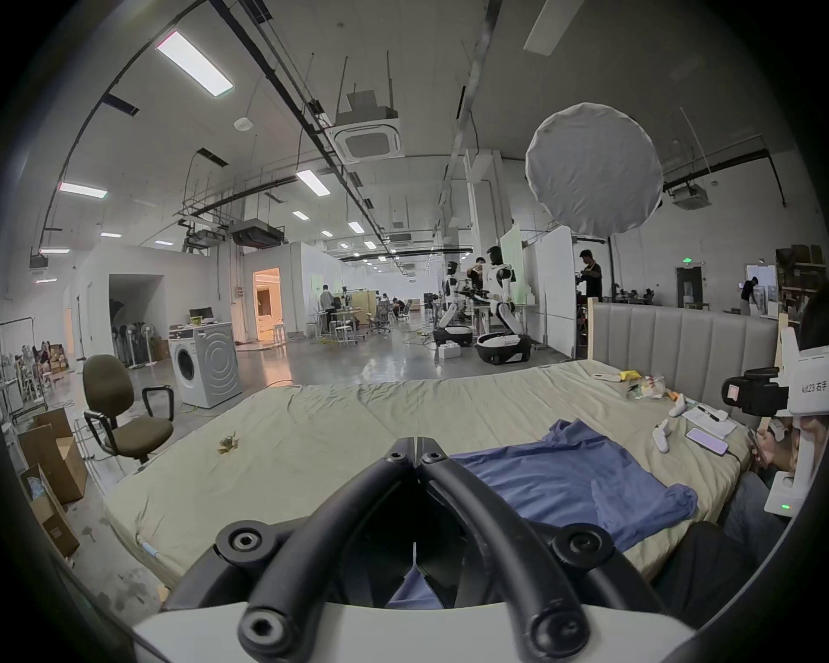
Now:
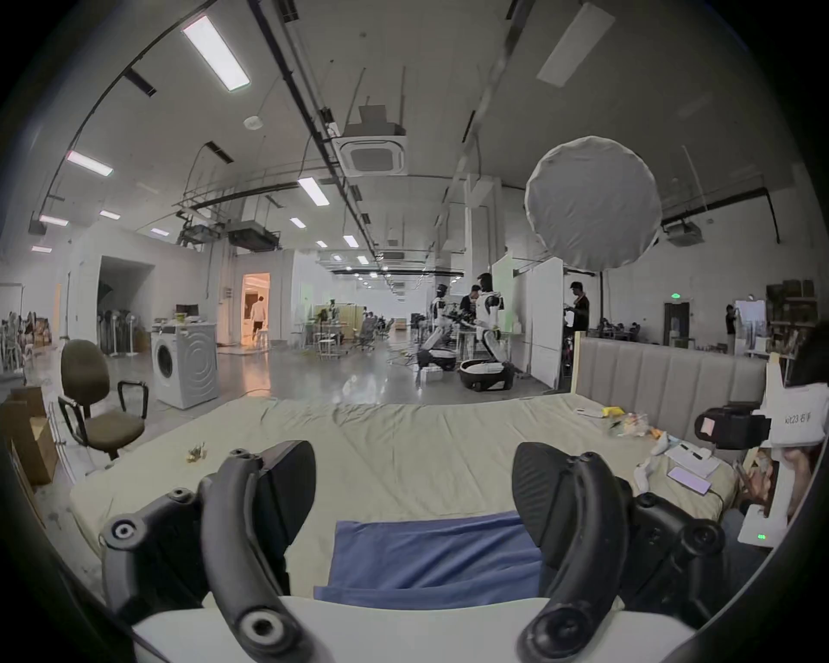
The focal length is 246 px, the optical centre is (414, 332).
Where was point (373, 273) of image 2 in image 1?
[382, 257]
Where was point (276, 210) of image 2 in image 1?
[278, 206]
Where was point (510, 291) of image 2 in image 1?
[520, 262]
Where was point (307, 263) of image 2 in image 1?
[315, 253]
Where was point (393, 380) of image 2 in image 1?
[411, 360]
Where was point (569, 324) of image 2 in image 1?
[582, 293]
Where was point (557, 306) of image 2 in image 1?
[569, 275]
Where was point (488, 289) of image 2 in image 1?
[499, 262]
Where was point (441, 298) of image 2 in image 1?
[452, 275]
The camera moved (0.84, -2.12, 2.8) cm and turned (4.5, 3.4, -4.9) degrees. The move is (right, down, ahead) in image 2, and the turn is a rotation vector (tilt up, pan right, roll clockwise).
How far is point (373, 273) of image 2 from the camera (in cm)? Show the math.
Match in image 1: (382, 257)
Lens distortion: small
Without the rotation = (382, 257) rotated by (-4.5, -3.4, 4.9) degrees = (374, 274)
Parallax in x = 374 - 373 = 1 px, too small to triangulate
Estimated depth ≈ 767.1 cm
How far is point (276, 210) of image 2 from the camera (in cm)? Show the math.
Match in image 1: (278, 206)
Lens distortion: too large to triangulate
Estimated depth ≈ 639.8 cm
